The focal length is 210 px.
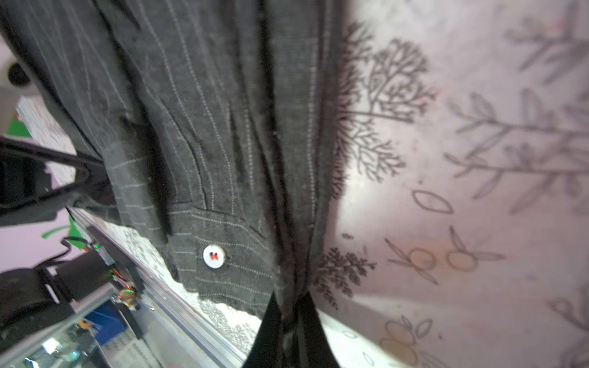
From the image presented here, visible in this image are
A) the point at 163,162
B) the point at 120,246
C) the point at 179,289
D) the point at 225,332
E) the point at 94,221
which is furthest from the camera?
the point at 94,221

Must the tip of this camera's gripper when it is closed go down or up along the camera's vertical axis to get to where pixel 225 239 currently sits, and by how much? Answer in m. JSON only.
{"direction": "up", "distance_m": 0.023}

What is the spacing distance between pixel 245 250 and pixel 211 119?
2.26 inches

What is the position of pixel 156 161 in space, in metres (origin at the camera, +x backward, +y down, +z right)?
(-0.102, -0.008, -0.066)

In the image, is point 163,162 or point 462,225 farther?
point 163,162

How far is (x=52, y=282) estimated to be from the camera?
29.2 centimetres

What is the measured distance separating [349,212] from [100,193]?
0.676ft

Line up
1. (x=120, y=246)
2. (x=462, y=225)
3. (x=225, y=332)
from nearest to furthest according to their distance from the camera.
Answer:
(x=462, y=225) < (x=225, y=332) < (x=120, y=246)

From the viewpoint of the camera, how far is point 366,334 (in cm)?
8.4

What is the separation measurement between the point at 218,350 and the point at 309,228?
0.233m

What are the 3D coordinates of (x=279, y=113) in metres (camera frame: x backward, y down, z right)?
(-0.061, -0.018, -0.003)

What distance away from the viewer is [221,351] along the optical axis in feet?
0.717

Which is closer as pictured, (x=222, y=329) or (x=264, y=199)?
(x=264, y=199)

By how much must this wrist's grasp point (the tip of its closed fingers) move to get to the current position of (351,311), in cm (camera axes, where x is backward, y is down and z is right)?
(1.0, 0.0, 2.6)

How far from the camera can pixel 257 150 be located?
0.221ft

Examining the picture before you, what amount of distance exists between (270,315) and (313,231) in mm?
32

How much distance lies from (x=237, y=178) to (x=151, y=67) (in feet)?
0.154

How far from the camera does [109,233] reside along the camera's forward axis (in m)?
0.337

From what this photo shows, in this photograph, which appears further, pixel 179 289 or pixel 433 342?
pixel 179 289

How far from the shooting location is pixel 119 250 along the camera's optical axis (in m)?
0.329

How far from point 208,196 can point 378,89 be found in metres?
0.077

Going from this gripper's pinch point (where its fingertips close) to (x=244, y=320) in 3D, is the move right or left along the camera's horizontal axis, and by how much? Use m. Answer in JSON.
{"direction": "left", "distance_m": 0.033}

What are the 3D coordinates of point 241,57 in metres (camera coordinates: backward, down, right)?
(-0.056, -0.031, -0.013)

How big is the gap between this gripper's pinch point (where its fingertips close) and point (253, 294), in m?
0.023

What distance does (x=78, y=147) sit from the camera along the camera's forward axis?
155mm

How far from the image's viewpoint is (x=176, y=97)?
7.4 centimetres

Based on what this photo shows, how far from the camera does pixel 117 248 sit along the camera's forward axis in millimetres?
334
